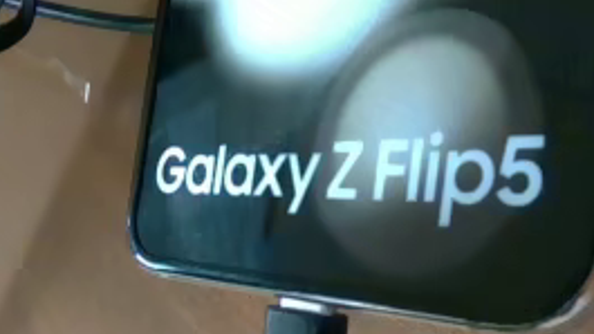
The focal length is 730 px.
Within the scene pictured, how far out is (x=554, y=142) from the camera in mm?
67

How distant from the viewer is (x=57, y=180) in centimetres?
74.9

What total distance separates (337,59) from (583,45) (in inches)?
1.08

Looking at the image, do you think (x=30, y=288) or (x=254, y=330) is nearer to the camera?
(x=254, y=330)

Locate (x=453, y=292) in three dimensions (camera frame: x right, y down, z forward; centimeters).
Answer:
(1.5, 1.2, 6.9)

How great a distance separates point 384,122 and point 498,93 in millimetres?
13

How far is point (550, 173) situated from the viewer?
6.6 cm

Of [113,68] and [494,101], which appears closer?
[494,101]

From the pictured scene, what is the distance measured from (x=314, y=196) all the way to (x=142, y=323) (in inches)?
17.62

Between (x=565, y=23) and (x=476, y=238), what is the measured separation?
0.02 meters

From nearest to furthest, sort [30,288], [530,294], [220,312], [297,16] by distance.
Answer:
[530,294] → [297,16] → [220,312] → [30,288]

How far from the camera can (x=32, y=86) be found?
0.72 meters

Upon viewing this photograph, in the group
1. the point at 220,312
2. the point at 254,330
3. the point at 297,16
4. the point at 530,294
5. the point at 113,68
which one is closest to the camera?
the point at 530,294

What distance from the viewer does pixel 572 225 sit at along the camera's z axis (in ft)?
0.21

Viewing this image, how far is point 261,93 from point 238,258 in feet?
0.07

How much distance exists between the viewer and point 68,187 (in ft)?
2.40

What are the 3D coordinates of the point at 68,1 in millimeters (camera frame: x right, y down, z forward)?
(-220, -158, 719)

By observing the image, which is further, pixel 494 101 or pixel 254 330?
pixel 254 330

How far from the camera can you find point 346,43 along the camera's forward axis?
0.08m

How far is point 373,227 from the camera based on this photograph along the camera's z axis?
0.08 m

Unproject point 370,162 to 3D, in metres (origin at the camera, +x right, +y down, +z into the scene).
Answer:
(0.008, 0.000, 0.078)

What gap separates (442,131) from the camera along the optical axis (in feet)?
0.24
